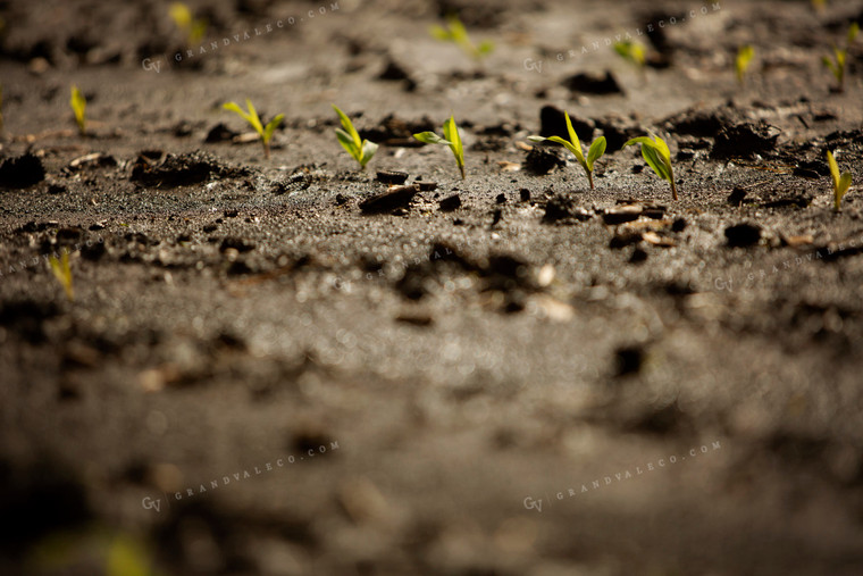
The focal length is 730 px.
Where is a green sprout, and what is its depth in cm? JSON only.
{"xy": [577, 148], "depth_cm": 65.3}
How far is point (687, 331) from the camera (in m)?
0.50
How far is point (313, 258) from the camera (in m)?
0.57
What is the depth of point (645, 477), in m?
0.42
